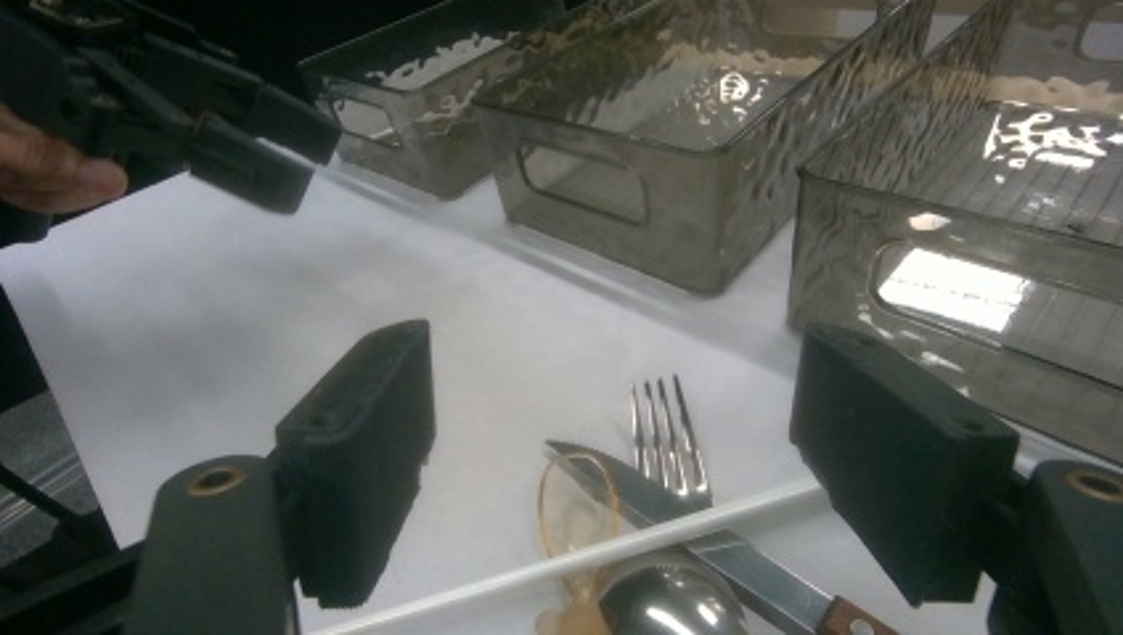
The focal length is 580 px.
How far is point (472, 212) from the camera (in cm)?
37.1
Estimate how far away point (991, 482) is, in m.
0.069
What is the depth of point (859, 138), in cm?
23.2
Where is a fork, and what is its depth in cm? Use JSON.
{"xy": [666, 440], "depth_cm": 22.0}
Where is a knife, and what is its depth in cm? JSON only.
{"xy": [774, 591], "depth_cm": 16.8}
